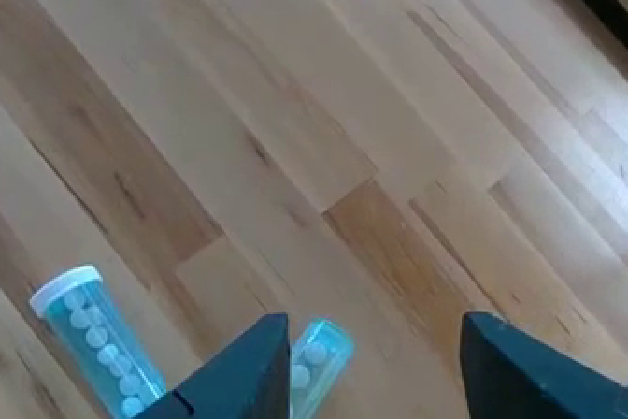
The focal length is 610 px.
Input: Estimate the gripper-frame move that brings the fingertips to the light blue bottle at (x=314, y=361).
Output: Left by 1.7 cm, down by 8.5 cm, forward by 12.5 cm
